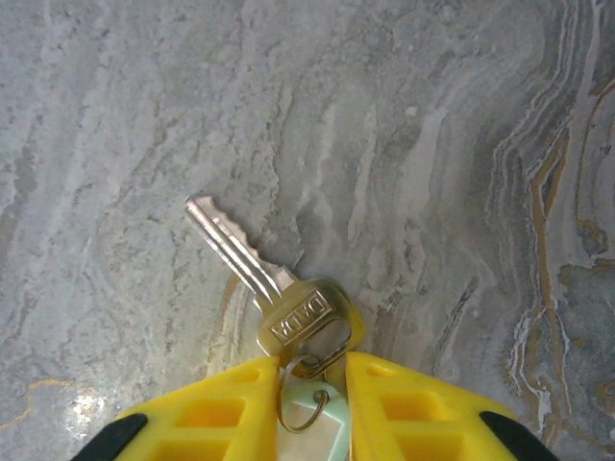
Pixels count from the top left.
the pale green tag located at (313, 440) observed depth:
0.09 m.
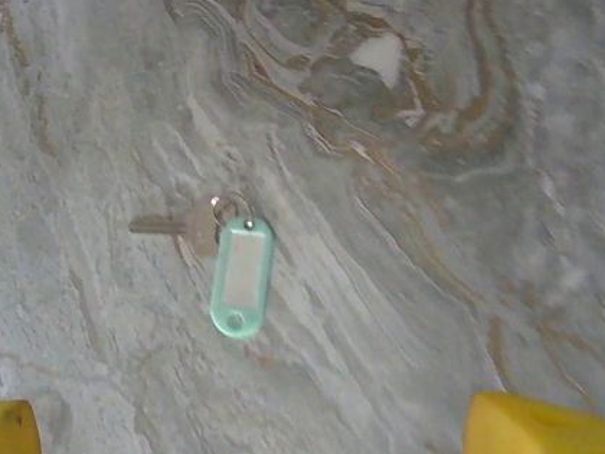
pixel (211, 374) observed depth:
0.23 m.
